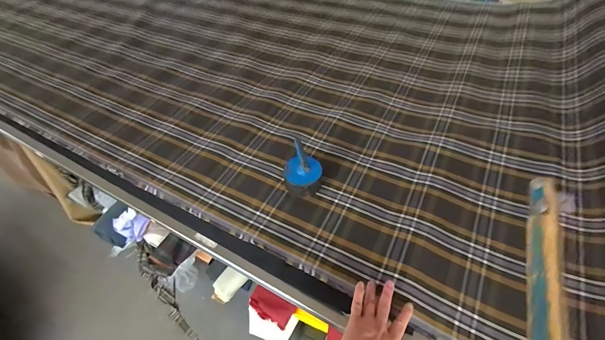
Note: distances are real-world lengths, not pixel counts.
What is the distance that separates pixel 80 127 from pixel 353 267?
34.70 inches

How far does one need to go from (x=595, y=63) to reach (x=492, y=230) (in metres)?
0.61

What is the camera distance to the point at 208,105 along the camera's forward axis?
0.90 meters

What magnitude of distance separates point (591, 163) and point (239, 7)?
4.536 ft

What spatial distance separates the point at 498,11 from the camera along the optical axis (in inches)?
46.27

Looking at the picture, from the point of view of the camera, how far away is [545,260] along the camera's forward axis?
11.25 inches

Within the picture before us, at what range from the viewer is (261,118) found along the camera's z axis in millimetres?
853

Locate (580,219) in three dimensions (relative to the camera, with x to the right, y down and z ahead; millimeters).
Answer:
(550, 97, 564)

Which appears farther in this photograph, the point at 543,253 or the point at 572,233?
the point at 572,233

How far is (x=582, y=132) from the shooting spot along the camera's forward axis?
0.69 metres

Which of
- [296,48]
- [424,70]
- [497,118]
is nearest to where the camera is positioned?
[497,118]

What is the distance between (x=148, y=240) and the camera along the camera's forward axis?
119.9cm

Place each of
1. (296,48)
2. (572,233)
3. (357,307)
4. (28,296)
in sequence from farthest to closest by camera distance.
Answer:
(28,296) > (296,48) > (572,233) > (357,307)

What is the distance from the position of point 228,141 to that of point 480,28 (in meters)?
1.07

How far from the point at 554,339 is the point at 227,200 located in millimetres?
592

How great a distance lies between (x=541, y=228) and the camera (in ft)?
0.99

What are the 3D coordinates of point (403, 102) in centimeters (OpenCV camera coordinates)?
(30.9, -20.6, 87.2)

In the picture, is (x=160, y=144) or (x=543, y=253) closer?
(x=543, y=253)

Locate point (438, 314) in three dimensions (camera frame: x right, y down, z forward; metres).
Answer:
(0.241, 0.256, 0.506)

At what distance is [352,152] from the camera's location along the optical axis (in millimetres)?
754

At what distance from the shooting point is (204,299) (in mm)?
1265

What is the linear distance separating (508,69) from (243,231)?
965 mm
